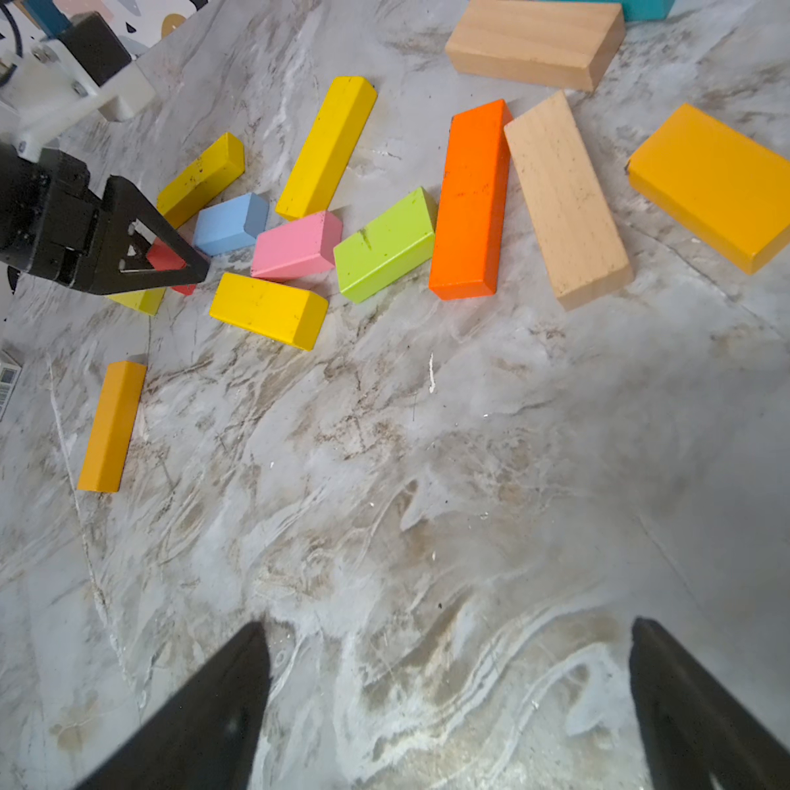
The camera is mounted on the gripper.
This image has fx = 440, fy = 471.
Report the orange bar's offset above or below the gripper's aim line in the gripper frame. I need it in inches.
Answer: 2.8 up
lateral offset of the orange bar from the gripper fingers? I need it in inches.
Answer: 0.3 to the right
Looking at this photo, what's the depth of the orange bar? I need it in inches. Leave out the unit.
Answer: 8.1
